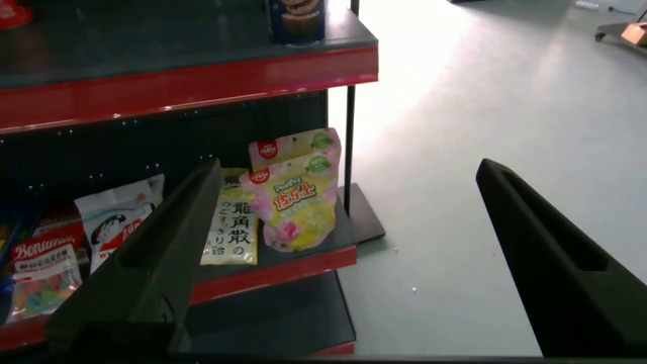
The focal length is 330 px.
Report the depth value at the spot at pixel (604,121). Report lengths in feet. Digits only. 6.5
Calculate the distance from the spot at pixel (510,120) to the spot at pixel (291,194). Report lengths in feet. Digits only. 6.1
Let me know the depth of the spot at pixel (395,108). Report lengths in feet. Digits only. 6.7
Which is at a greater distance from the camera, the spot at pixel (288,70) or the spot at pixel (291,194)? spot at pixel (291,194)
